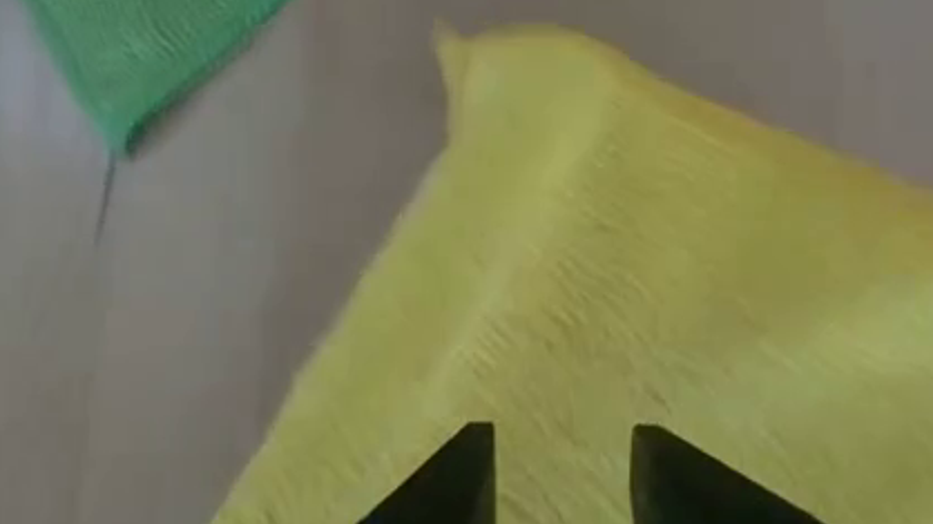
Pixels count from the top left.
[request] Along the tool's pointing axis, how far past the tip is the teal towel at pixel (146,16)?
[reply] 0.102 metres
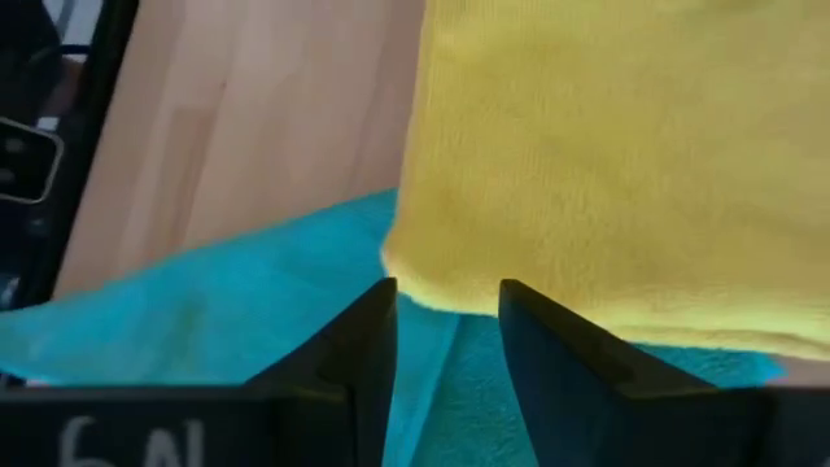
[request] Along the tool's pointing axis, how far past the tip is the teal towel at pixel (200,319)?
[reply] 0.086 metres
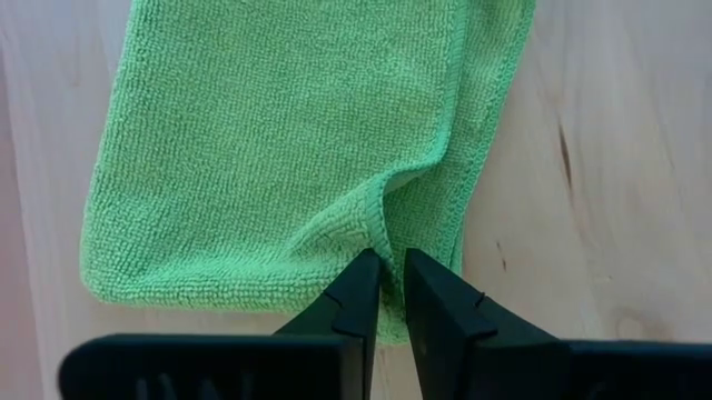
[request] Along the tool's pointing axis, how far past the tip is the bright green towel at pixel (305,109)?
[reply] 0.049 metres
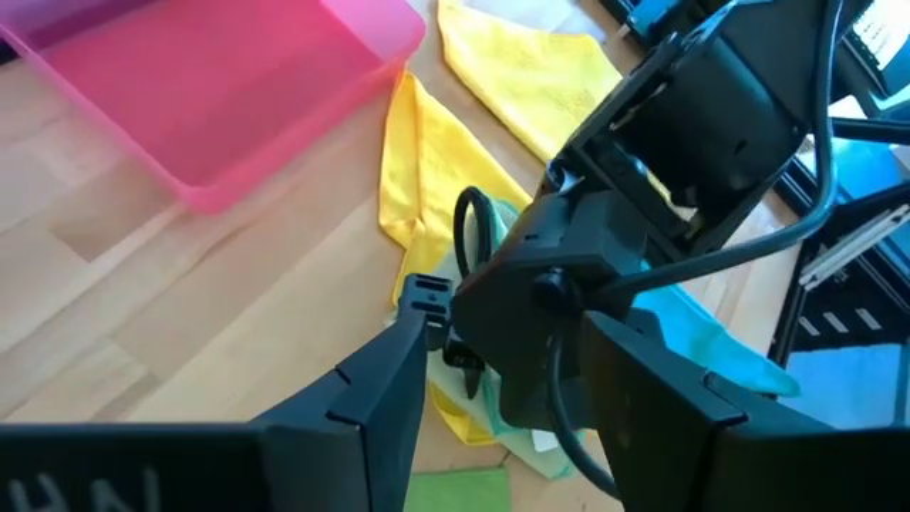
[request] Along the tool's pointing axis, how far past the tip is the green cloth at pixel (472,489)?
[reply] 0.187 metres
